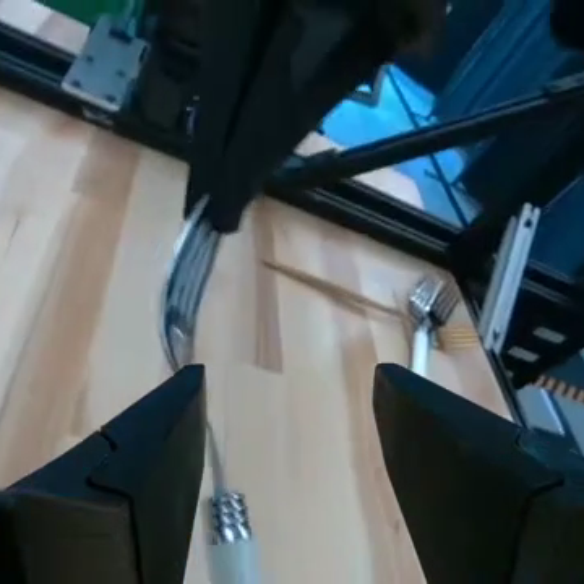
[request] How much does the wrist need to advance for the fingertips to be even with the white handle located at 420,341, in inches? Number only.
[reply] 12.5
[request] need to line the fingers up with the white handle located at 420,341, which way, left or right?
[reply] right
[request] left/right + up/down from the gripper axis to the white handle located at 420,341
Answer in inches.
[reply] 5.6 to the right, 5.3 down
